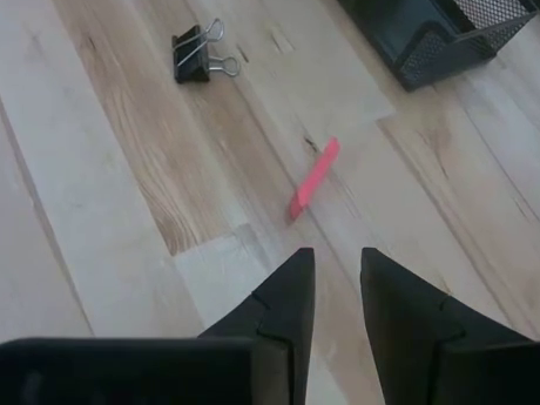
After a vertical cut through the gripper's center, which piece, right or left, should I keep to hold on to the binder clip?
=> left
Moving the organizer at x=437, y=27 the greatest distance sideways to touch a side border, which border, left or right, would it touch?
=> left
